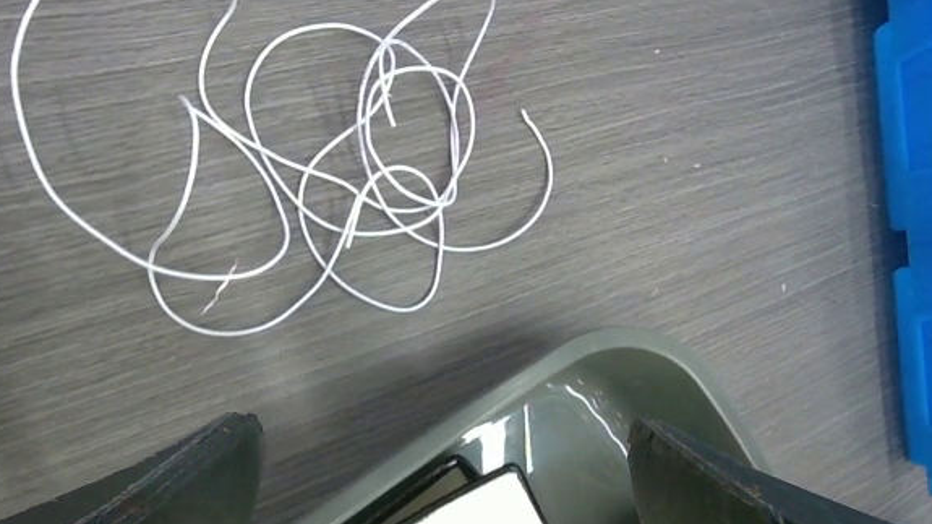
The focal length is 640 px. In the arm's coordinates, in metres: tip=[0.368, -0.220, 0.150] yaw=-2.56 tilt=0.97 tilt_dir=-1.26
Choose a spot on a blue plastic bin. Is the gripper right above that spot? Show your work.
Blue plastic bin: pixel (927, 39)
Where the gripper would land: (334, 404)
Offset right in the picture ≈ 0.323 m
Offset up in the picture ≈ 0.200 m
Picture right, in the arm's axes = (cos(yaw), sin(yaw)) = (cos(-2.56), sin(-2.56)) = (-0.836, -0.549)
Picture up, in the arm's axes = (-sin(yaw), cos(yaw)) = (0.549, -0.836)
Move = offset right * picture right + offset up * picture up = 0.323 * (-0.836, -0.549) + 0.200 * (0.549, -0.836) = (-0.160, -0.345) m
Goal = tip + move = (0.368, -0.220) + (-0.160, -0.345) = (0.208, -0.565) m
Length of the move = sqrt((-0.160)^2 + (-0.345)^2) = 0.380 m
Lined up (within 0.02 m)? 0.380 >= 0.02, so no
